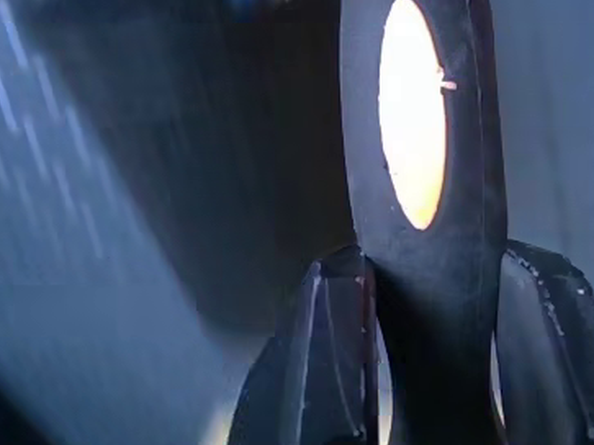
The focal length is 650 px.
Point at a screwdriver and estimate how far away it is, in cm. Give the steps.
Pixel: (419, 188)
Opposite edges: (362, 246), (505, 235)
Size in the image = sqrt((505 - 362)^2 + (246 - 235)^2) = 143 px
Actual size: about 2.1 cm
Depth = focal length * actual size / size in the image = 650 * 2.1 / 143 = 9.5 cm
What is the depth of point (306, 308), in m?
0.08
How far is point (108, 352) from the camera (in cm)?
38.6
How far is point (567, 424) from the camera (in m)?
0.07
